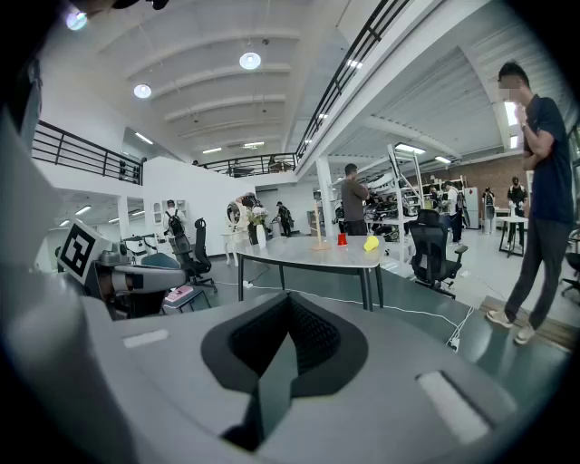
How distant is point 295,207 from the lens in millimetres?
6592

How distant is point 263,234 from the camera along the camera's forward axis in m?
1.228

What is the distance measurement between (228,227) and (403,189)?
353.7cm

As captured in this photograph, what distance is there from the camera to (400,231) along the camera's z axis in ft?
4.915

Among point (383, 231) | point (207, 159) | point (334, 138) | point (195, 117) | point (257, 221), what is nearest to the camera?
point (257, 221)

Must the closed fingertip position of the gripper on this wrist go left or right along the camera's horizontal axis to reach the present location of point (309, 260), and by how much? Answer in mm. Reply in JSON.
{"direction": "right", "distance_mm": 109}

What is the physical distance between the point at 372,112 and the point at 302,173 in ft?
11.674

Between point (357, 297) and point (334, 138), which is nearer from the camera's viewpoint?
point (357, 297)

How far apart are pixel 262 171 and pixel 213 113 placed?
3.515 metres

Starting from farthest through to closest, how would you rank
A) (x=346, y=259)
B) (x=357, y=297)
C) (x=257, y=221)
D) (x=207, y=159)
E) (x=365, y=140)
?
1. (x=207, y=159)
2. (x=365, y=140)
3. (x=357, y=297)
4. (x=257, y=221)
5. (x=346, y=259)

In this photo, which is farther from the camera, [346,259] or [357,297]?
[357,297]

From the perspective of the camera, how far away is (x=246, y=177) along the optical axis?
17.417 feet

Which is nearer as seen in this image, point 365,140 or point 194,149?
point 365,140

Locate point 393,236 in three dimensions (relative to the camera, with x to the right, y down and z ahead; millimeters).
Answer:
(1650, 139, 1897)

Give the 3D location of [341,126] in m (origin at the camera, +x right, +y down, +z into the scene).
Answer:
(0.913, -1.832, 2.077)

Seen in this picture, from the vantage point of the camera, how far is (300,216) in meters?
6.673

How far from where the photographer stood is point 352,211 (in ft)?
6.251

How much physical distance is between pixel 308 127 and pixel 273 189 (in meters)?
3.166

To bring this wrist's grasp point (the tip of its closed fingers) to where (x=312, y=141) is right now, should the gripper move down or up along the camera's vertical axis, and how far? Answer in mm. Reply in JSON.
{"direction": "up", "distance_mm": 2324}

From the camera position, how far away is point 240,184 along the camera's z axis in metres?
3.935

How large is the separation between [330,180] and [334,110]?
67.28 inches

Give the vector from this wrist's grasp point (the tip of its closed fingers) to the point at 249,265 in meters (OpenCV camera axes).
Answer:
(-0.882, 0.782, 2.733)

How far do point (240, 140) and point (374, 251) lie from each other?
29.055ft

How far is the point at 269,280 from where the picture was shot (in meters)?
2.086

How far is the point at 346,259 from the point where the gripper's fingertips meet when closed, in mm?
621

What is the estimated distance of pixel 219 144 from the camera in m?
6.800

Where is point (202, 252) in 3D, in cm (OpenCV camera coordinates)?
(-132.1, 37.5, 183.4)
